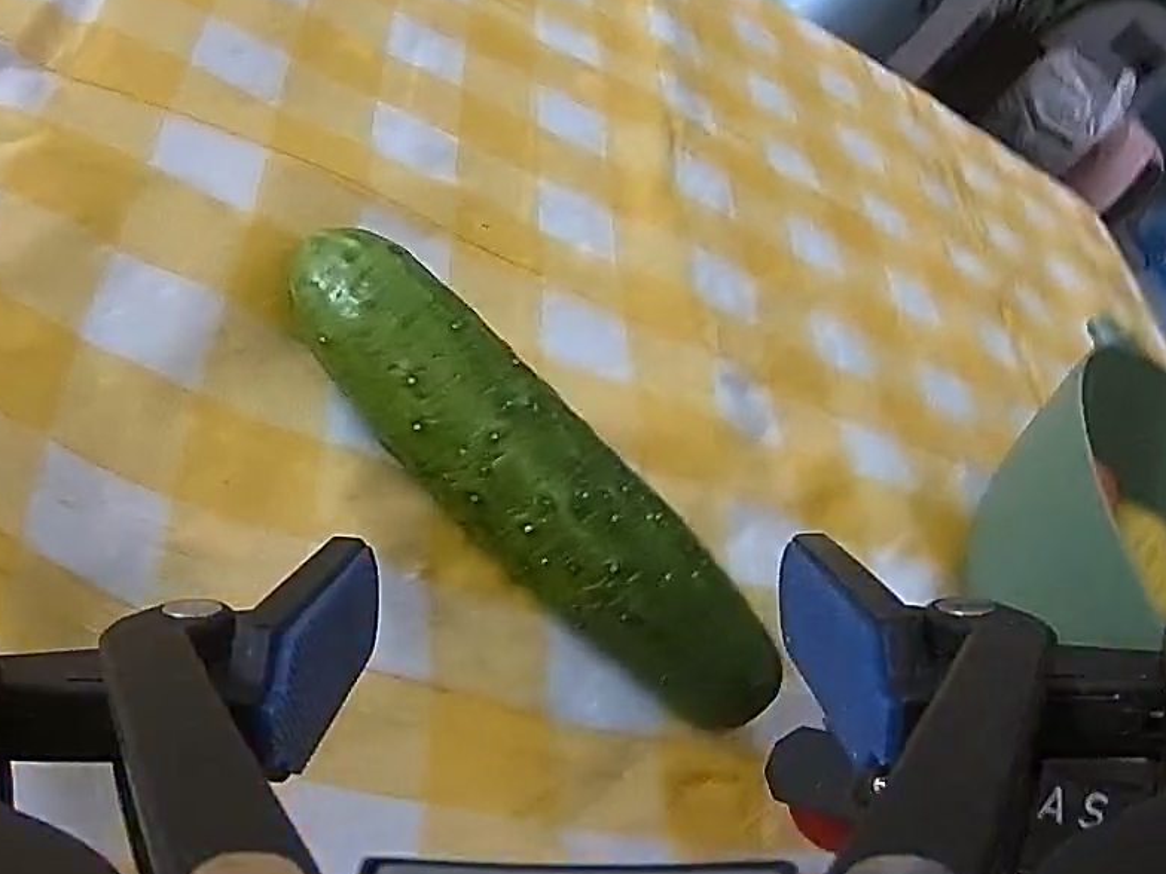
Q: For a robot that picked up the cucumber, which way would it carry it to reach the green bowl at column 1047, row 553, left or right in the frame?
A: right
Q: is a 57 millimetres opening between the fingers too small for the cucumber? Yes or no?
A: no
